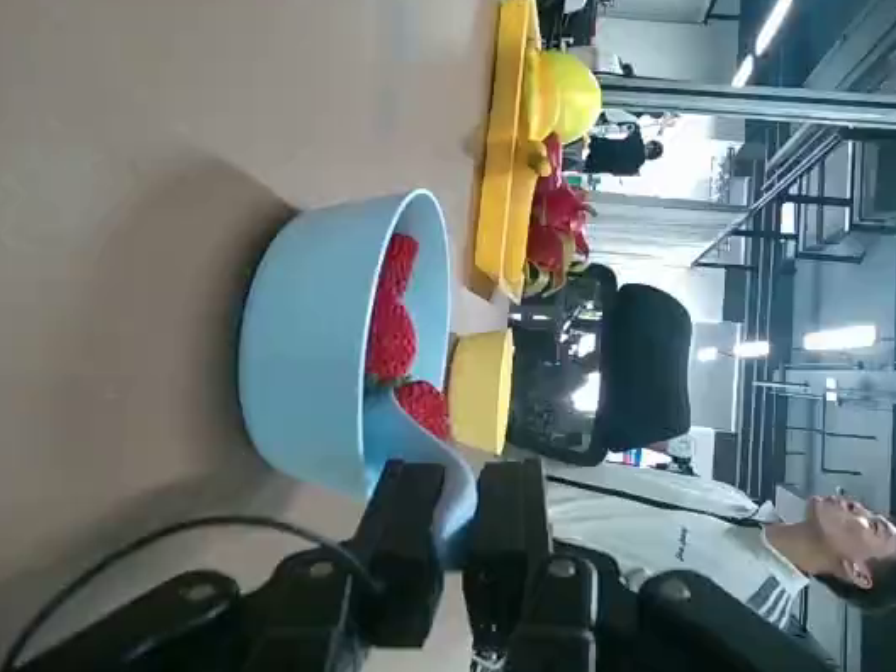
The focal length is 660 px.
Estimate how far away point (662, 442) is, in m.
1.506
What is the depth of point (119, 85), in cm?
14.9
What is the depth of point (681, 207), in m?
6.458
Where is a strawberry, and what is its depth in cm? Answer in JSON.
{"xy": [392, 341], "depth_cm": 24.7}
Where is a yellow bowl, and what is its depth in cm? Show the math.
Position in the image: (479, 375)
Opposite edges: (473, 446), (484, 333)
Apparent span = sqrt((484 - 473)**2 + (446 - 333)**2) = 114 px
Real span ~ 10.1 cm
Distance from the camera = focal length * real span / apparent span = 660 * 10.1 / 114 = 58.5 cm
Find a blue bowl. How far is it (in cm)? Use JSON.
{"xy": [314, 285], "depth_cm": 19.7}
